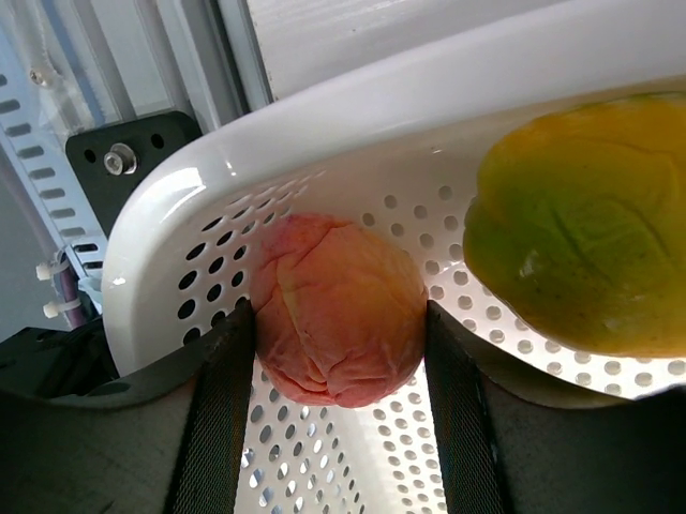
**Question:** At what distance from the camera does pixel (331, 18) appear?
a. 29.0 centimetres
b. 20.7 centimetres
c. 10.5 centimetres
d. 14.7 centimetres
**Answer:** d.

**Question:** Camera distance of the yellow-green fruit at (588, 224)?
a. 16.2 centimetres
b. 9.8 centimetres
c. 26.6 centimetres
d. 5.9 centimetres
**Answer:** b.

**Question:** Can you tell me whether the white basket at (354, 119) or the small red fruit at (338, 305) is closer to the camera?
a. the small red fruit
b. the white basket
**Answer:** b.

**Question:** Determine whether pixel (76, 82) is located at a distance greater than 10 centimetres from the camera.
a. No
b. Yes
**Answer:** b.

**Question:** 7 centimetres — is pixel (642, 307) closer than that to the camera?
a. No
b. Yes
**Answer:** a.

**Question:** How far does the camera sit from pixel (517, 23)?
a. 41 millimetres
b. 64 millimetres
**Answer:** b.

